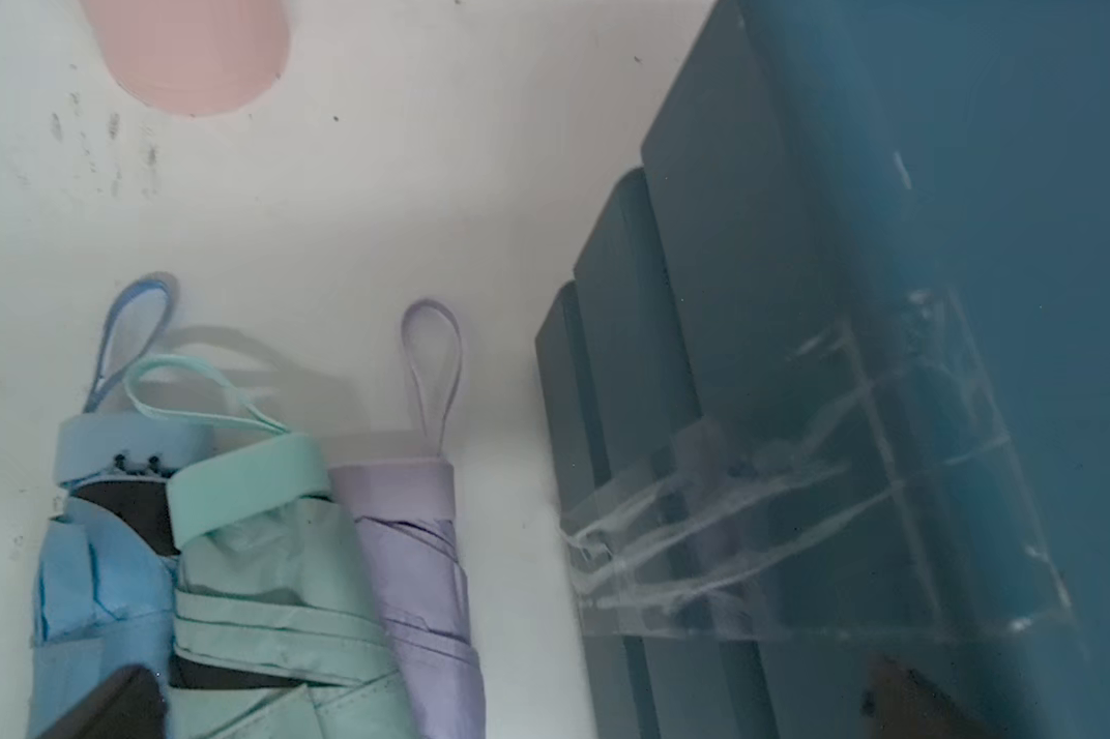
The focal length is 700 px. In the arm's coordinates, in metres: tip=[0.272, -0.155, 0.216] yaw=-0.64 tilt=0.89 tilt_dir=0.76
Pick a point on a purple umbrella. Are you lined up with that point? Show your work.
Purple umbrella: pixel (425, 607)
Spot straight below the gripper: (427, 653)
Error right in the picture: about -0.001 m
Error up in the picture: about 0.015 m
Picture right, in the arm's axes = (cos(yaw), sin(yaw)) = (cos(-0.64), sin(-0.64)) = (0.802, -0.597)
Picture up, in the arm's axes = (-sin(yaw), cos(yaw)) = (0.597, 0.802)
Move = error right * picture right + error up * picture up = -0.001 * (0.802, -0.597) + 0.015 * (0.597, 0.802) = (0.008, 0.013) m
New position = tip + move = (0.272, -0.155) + (0.008, 0.013) = (0.280, -0.142) m
Distance to move = sqrt(0.008^2 + 0.013^2) = 0.015 m
Lined up (within 0.02 m)? 0.015 < 0.02, so yes
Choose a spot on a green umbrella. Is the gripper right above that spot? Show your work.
Green umbrella: pixel (284, 658)
Spot straight below the gripper: (427, 653)
Error right in the picture: about -0.047 m
Error up in the picture: about 0.000 m
Picture right, in the arm's axes = (cos(yaw), sin(yaw)) = (cos(-0.64), sin(-0.64)) = (0.802, -0.597)
Picture up, in the arm's axes = (-sin(yaw), cos(yaw)) = (0.597, 0.802)
Move = error right * picture right + error up * picture up = -0.047 * (0.802, -0.597) + 0.000 * (0.597, 0.802) = (-0.038, 0.028) m
New position = tip + move = (0.272, -0.155) + (-0.038, 0.028) = (0.234, -0.127) m
Distance to move = sqrt((-0.038)^2 + 0.028^2) = 0.047 m
Lined up (within 0.02 m)? 0.047 >= 0.02, so no
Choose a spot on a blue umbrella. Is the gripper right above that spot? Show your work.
Blue umbrella: pixel (90, 607)
Spot straight below the gripper: (427, 653)
Error right in the picture: about -0.113 m
Error up in the picture: about 0.014 m
Picture right, in the arm's axes = (cos(yaw), sin(yaw)) = (cos(-0.64), sin(-0.64)) = (0.802, -0.597)
Picture up, in the arm's axes = (-sin(yaw), cos(yaw)) = (0.597, 0.802)
Move = error right * picture right + error up * picture up = -0.113 * (0.802, -0.597) + 0.014 * (0.597, 0.802) = (-0.082, 0.079) m
New position = tip + move = (0.272, -0.155) + (-0.082, 0.079) = (0.190, -0.076) m
Distance to move = sqrt((-0.082)^2 + 0.079^2) = 0.114 m
Lined up (within 0.02 m)? 0.114 >= 0.02, so no
